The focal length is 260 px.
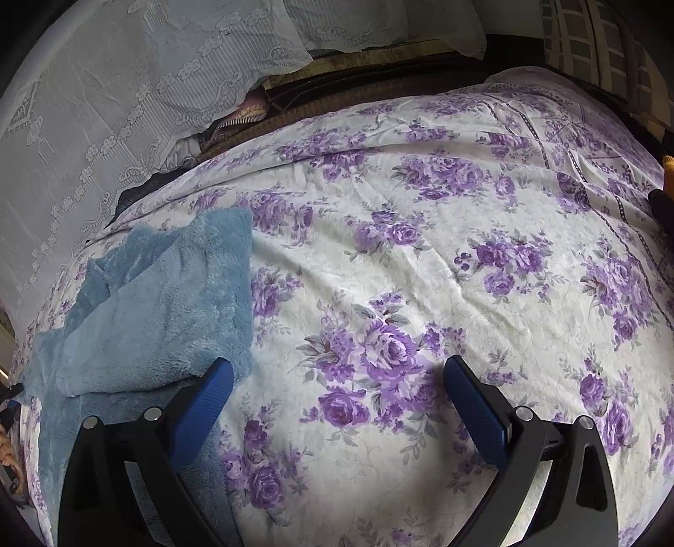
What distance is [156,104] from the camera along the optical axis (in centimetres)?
33.5

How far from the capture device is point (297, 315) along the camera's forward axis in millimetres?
134

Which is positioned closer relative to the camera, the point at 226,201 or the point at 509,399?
the point at 509,399

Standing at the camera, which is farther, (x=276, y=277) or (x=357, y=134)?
(x=357, y=134)

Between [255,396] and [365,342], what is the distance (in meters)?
0.06

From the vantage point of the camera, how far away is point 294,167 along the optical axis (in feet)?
0.75

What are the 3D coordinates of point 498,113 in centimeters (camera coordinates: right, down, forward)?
(16.0, -17.1, 17.9)

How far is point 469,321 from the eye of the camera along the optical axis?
10.5 cm

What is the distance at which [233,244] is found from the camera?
162 mm

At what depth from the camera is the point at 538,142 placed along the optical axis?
0.500 feet

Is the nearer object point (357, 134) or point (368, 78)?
point (357, 134)

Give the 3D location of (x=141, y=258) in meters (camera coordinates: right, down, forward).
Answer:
(-0.205, -0.027, 0.210)

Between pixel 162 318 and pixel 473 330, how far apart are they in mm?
182

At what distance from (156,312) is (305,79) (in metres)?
0.49

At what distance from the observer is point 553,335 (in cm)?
8.5

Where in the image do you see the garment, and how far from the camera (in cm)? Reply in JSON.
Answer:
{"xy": [169, 312], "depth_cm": 14.1}

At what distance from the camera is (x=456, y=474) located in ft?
0.22

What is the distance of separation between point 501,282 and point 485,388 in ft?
0.20
